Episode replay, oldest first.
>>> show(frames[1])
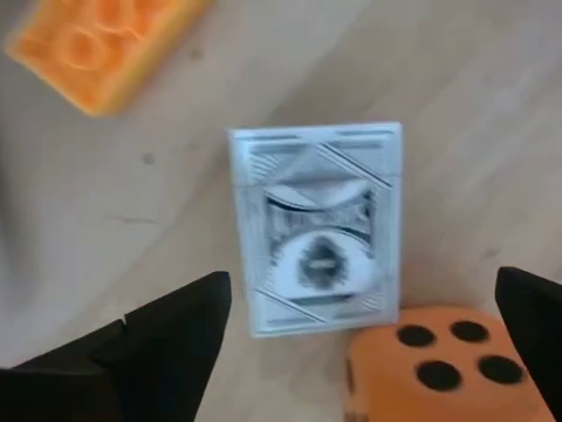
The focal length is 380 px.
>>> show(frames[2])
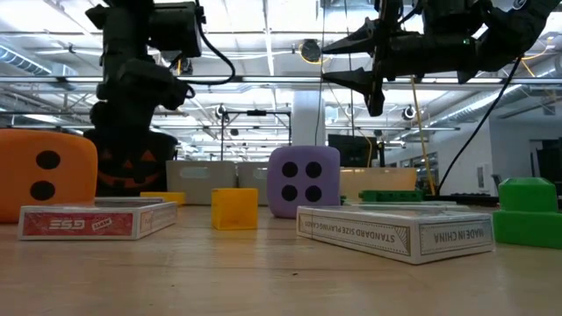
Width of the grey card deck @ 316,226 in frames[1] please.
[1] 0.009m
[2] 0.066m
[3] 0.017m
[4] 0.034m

[2] 0.066m

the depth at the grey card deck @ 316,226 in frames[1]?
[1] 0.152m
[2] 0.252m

[1] 0.152m

